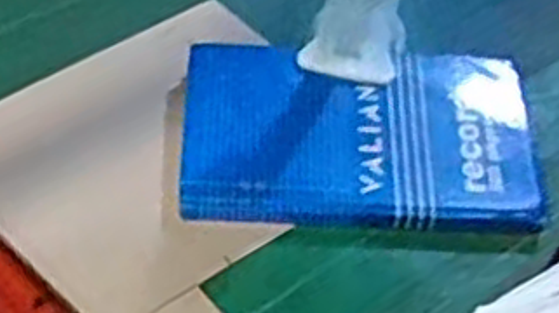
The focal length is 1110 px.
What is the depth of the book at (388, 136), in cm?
90.3
